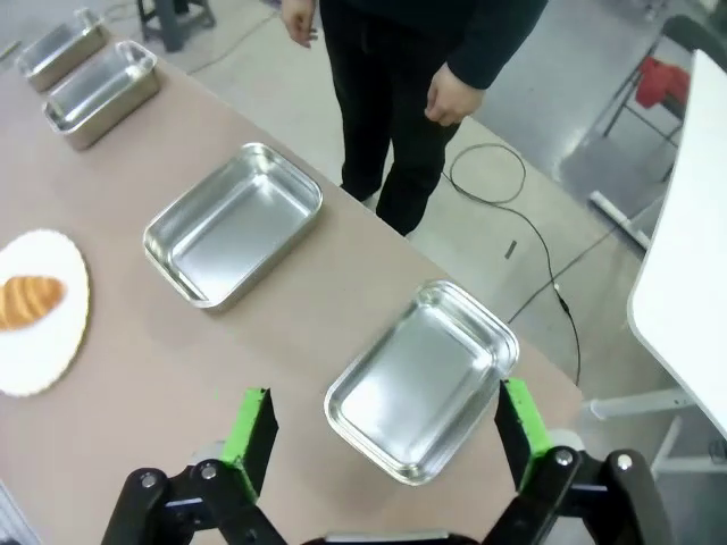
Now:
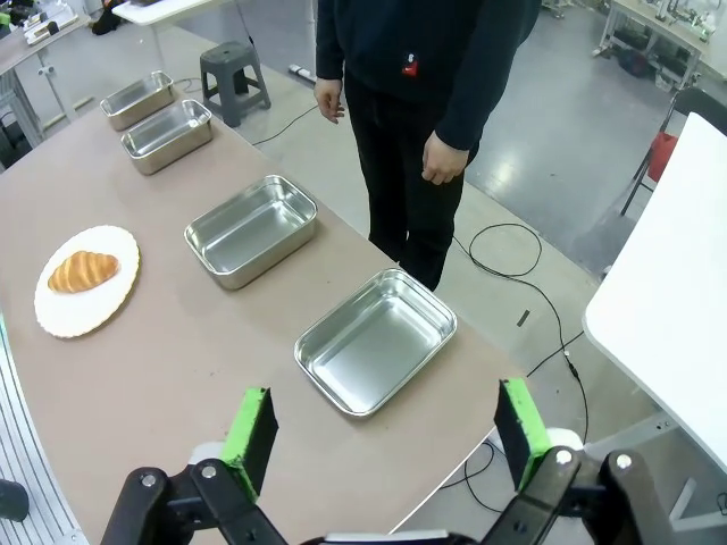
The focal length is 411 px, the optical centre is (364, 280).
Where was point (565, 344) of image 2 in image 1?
[554, 277]
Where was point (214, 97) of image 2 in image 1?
[151, 21]
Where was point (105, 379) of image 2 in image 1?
[82, 448]
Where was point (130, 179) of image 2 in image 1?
[59, 159]
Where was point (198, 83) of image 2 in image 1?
[132, 8]
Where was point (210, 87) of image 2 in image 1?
[147, 11]
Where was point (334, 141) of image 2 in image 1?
[291, 58]
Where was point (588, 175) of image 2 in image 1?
[569, 92]
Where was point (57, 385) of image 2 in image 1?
[28, 457]
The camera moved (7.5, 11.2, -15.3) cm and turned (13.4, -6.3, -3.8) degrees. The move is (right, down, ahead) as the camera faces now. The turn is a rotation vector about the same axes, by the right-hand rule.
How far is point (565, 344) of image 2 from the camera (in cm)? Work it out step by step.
Match in image 1: (554, 277)
Lens distortion: too large to triangulate
Estimated depth ≈ 147.8 cm
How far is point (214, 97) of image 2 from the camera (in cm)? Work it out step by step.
Match in image 1: (151, 21)
Lens distortion: too large to triangulate
Estimated depth ≈ 232.1 cm
